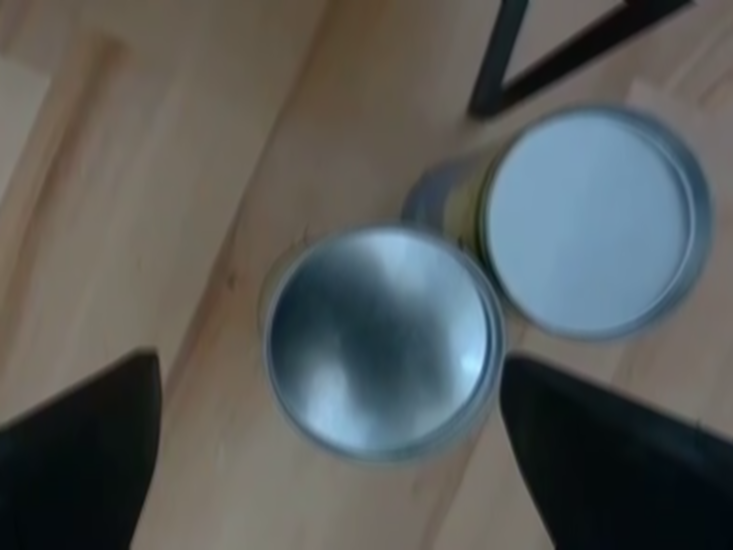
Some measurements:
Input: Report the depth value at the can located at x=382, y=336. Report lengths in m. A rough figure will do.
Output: Depth: 0.17m.
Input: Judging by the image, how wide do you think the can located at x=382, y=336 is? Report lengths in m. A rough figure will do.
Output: Approximately 0.07m.
